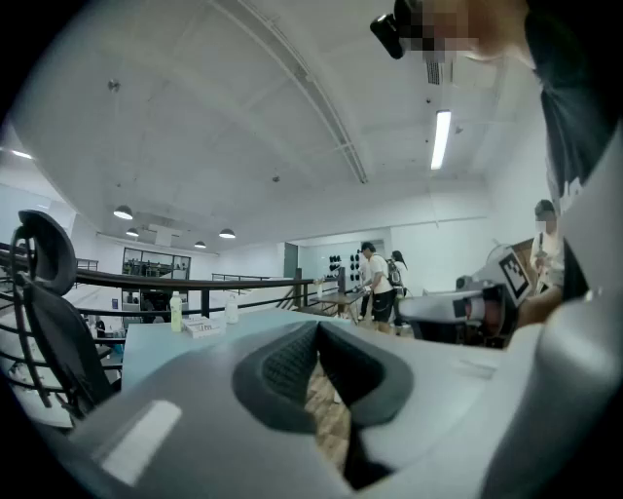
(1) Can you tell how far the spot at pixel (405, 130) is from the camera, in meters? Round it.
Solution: 2.34 m
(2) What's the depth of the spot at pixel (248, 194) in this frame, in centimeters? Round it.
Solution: 505 cm
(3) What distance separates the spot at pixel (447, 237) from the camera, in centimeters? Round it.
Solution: 318 cm
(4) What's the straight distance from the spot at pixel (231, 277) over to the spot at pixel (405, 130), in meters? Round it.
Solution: 7.84 m
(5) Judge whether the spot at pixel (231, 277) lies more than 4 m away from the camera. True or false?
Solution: True
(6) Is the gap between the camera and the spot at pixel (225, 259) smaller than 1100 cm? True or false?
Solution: True
